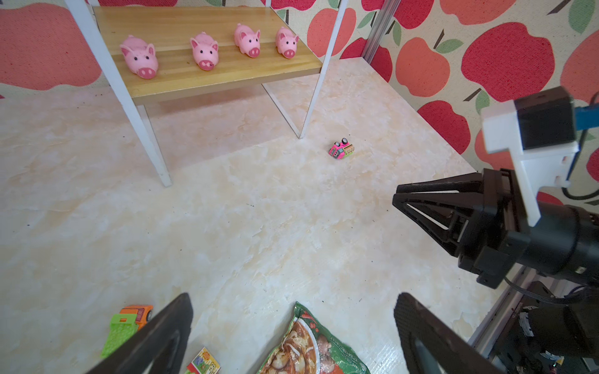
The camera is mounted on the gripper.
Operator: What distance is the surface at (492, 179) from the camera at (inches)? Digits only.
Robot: 8.1
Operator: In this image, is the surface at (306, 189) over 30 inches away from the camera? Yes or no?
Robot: no
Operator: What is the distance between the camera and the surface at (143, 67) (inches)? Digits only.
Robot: 9.3
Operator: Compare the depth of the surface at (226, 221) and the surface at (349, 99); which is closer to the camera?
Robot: surface at (226, 221)
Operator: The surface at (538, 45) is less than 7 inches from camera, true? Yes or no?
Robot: no
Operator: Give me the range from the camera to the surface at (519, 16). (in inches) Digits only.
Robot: 18.4
